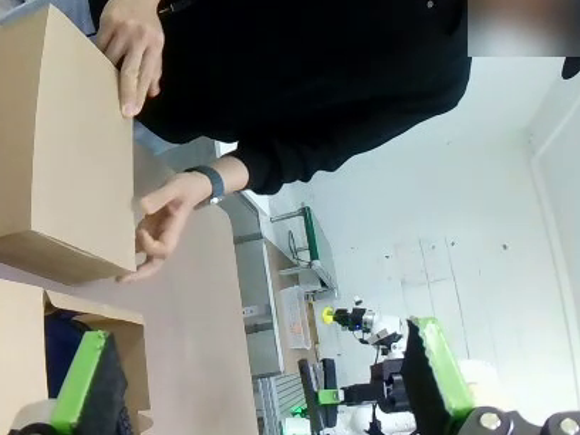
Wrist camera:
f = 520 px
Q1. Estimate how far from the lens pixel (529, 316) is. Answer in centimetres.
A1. Approximately 326.9 cm.

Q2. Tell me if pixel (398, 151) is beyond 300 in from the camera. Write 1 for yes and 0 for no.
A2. 0

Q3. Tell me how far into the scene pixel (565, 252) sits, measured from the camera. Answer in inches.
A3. Approximately 130.4 in.

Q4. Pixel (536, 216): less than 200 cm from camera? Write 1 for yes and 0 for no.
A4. 0

